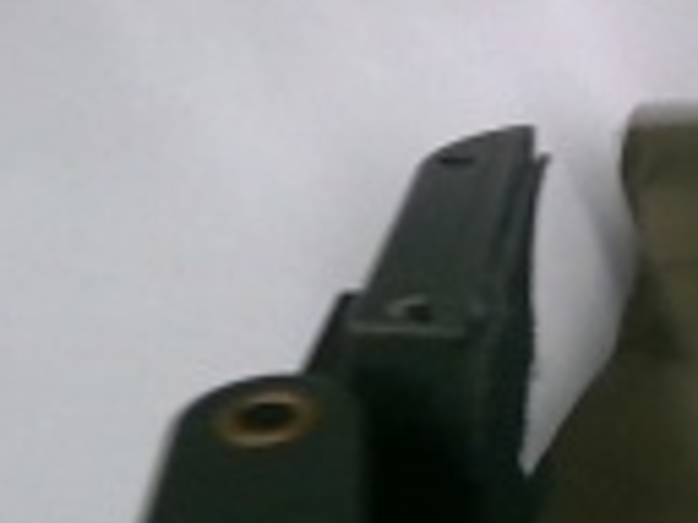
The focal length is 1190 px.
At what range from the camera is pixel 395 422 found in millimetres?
73

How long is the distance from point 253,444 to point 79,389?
0.217ft

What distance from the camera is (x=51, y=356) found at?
133 millimetres

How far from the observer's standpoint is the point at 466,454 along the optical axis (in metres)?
0.072

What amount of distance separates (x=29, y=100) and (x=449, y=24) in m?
0.048

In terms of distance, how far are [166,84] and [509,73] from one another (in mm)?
39

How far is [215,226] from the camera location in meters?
0.133

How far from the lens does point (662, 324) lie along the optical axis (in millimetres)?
95

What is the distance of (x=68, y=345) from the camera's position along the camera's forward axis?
133mm

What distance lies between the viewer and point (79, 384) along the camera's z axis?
0.430 ft

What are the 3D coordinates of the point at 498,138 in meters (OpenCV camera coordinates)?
(0.013, -0.010, 0.099)

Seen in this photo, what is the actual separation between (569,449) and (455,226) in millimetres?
23

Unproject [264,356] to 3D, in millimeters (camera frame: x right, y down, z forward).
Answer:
(-8, 10, 128)

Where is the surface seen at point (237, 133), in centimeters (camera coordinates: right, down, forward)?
(-1.2, -1.4, 13.5)

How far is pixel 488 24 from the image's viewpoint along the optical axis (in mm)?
133

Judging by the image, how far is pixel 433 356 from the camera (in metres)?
0.072

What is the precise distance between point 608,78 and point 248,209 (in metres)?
0.041
